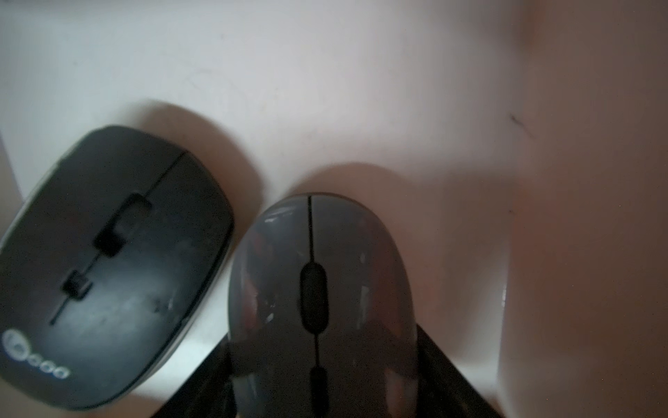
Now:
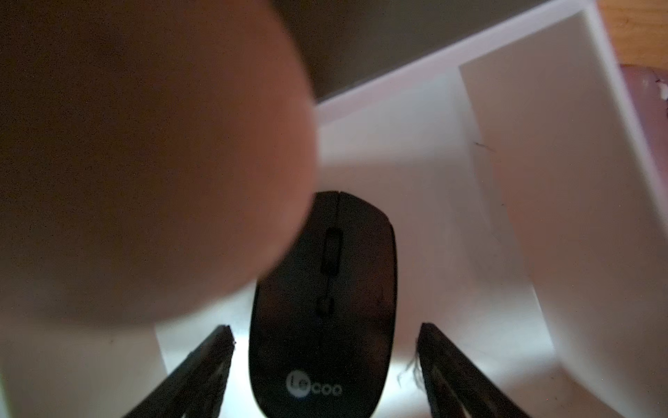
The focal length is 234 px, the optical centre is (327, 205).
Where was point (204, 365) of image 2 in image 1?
on the gripper
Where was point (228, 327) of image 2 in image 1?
moved
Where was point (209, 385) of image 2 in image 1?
on the gripper
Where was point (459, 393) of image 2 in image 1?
on the gripper
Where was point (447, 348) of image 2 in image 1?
on the gripper
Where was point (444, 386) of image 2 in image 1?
on the gripper
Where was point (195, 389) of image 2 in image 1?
on the gripper
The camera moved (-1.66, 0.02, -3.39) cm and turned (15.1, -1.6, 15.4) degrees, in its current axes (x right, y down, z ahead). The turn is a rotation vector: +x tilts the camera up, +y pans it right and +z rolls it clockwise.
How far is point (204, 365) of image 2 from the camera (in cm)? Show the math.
Same point in image 1: it moves with the camera, so can't triangulate
Depth by eye ≈ 7.5 cm
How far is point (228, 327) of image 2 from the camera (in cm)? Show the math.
Same point in image 1: it moved, so can't triangulate
Depth by eye ≈ 9.2 cm
